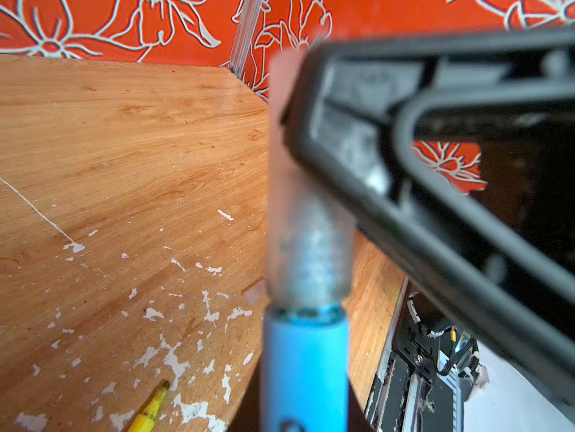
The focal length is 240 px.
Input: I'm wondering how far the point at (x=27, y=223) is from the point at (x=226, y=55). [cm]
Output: 68.6 cm
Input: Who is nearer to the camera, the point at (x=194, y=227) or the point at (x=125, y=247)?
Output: the point at (x=125, y=247)
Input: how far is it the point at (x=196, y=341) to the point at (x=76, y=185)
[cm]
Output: 23.6 cm
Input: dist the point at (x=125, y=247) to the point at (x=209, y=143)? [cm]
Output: 25.1 cm
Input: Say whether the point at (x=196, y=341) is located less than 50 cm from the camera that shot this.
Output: yes
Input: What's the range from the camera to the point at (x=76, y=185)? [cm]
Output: 30.7 cm
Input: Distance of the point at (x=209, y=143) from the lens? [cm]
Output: 47.1 cm
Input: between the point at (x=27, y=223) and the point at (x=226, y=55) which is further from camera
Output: the point at (x=226, y=55)
